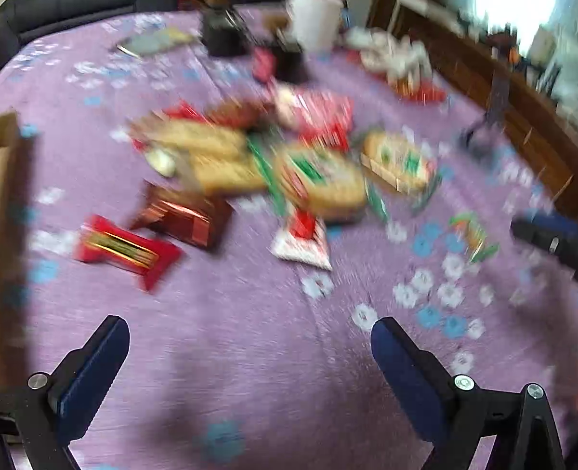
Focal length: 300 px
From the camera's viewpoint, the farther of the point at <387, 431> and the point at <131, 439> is the point at <387, 431>.
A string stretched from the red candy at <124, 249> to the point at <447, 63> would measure 50.4 inches.
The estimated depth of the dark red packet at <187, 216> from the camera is 6.7 inches.
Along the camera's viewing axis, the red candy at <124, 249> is 6.4 inches out.
